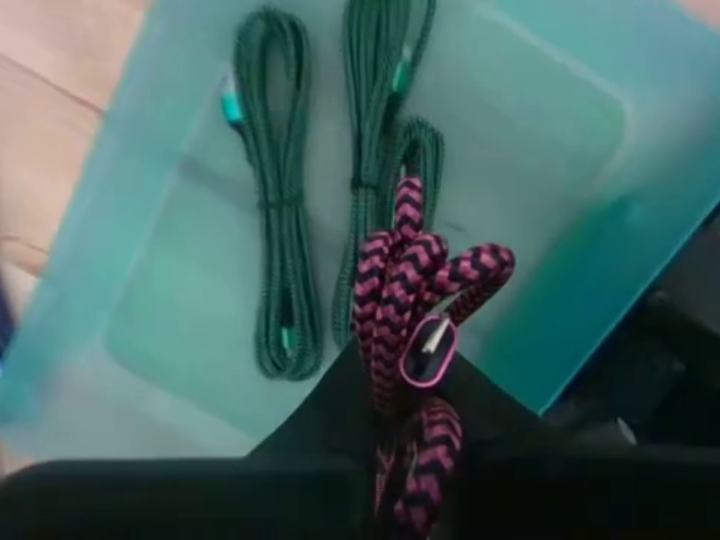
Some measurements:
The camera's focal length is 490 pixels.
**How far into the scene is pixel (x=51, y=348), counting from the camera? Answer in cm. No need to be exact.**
It's about 25 centimetres away.

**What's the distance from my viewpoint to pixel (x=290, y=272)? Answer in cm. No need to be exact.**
The depth is 23 centimetres.

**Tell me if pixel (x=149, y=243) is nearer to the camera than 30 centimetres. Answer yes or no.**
yes

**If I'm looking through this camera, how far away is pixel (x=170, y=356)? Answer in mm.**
Maybe 250 millimetres.

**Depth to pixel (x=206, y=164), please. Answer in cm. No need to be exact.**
Approximately 22 centimetres.

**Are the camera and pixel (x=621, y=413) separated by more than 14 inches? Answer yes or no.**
no

